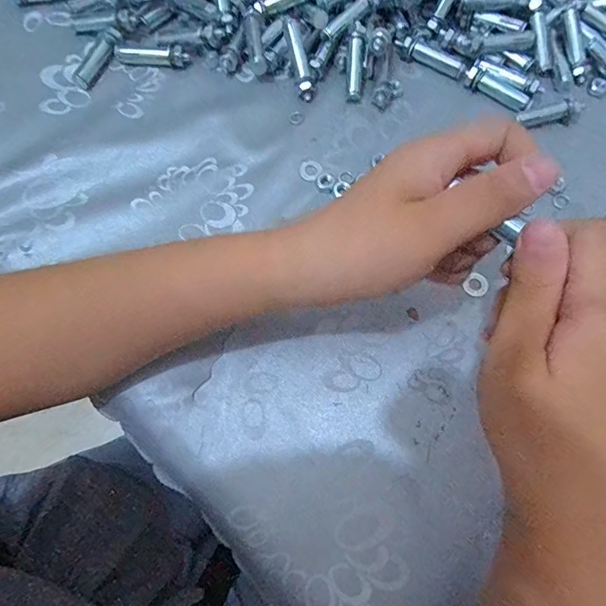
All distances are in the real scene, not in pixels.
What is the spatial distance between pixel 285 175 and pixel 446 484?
0.223 metres

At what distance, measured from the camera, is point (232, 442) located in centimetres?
24.6

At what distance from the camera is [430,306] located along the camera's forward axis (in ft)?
0.893

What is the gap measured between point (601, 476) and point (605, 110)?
0.303m

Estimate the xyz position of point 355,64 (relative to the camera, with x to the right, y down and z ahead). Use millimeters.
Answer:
(39, -177, 316)

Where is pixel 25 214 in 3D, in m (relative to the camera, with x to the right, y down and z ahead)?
(-0.186, -0.060, 0.284)

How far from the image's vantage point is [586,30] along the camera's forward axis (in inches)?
12.93

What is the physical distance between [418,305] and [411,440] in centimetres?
8.3

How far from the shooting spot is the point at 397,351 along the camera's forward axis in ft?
0.873

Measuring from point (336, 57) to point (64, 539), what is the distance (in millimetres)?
463

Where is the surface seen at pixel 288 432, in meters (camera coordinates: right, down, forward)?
(-0.009, 0.076, 0.249)

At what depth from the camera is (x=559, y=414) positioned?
155 millimetres

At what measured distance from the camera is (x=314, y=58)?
320 millimetres

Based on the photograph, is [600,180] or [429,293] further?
[600,180]

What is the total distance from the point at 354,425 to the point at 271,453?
0.168 ft

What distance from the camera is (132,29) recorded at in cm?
33.1

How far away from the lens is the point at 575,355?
0.151 metres

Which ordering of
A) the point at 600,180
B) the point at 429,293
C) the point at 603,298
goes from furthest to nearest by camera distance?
the point at 600,180 → the point at 429,293 → the point at 603,298

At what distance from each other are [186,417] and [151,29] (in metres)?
0.305

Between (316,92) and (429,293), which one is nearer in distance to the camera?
(429,293)

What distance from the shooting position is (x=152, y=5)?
13.39 inches

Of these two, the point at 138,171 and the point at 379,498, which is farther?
the point at 138,171

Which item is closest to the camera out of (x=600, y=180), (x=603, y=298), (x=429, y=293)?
(x=603, y=298)
